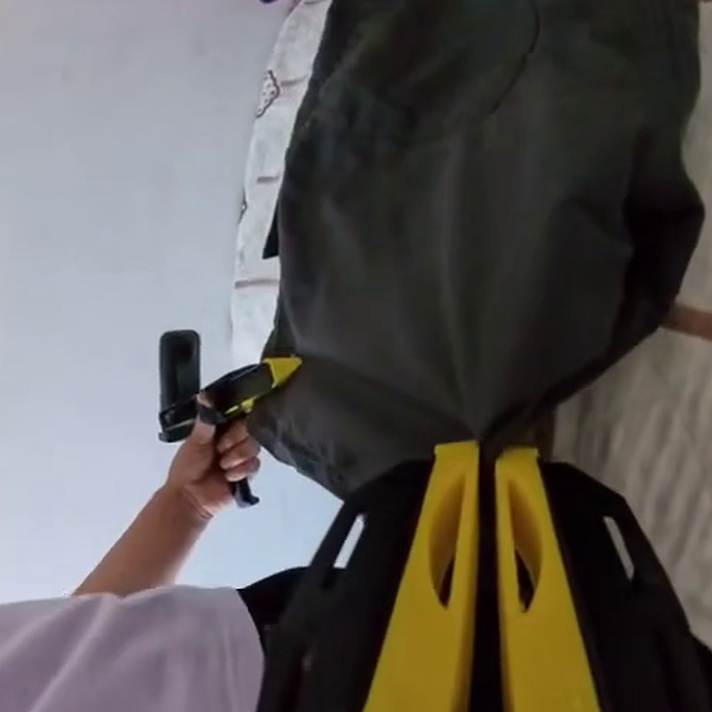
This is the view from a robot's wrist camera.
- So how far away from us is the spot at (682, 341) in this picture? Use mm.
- 176 millimeters.
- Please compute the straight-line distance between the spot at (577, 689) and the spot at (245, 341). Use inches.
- 35.9 inches.
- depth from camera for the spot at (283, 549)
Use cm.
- 111.7 centimeters.
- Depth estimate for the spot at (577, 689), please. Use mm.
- 44 millimeters.
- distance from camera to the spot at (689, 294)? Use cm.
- 17.5 centimeters.
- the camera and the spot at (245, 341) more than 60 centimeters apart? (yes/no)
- Yes.
